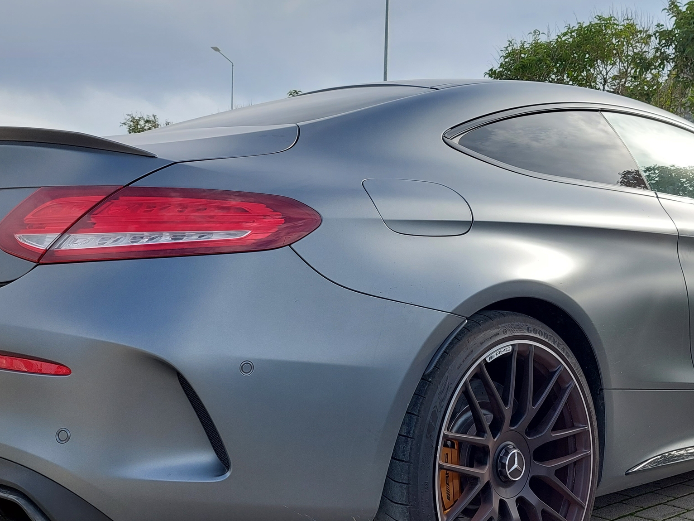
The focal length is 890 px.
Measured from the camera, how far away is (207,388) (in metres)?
1.90

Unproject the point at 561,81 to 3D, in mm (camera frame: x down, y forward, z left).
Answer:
(-4985, 24545, -5980)

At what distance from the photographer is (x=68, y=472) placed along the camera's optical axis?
6.23 ft

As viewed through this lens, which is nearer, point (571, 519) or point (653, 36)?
point (571, 519)

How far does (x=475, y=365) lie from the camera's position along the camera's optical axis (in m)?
2.22

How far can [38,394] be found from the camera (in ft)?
6.37

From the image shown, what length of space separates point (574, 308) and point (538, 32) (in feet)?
78.3

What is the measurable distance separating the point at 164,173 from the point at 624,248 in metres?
1.47

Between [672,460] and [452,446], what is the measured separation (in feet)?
3.36

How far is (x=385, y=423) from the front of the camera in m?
2.05

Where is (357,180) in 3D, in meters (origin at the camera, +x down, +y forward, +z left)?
(-0.20, 2.17, -0.03)

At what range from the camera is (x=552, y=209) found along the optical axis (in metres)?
2.57

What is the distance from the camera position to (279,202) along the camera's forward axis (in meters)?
2.05

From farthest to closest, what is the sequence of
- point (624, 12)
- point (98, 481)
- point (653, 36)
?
point (624, 12)
point (653, 36)
point (98, 481)

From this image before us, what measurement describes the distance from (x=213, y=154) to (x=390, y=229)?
18.1 inches

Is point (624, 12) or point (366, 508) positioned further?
point (624, 12)

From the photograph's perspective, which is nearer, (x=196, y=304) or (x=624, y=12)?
(x=196, y=304)

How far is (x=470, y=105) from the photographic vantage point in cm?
264

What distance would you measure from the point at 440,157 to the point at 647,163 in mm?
1110

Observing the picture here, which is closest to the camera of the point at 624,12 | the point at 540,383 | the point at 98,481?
the point at 98,481

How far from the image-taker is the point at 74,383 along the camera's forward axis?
6.25 feet

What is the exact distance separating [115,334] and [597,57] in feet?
74.6

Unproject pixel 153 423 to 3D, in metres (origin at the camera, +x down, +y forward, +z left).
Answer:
(0.35, 1.92, 0.42)
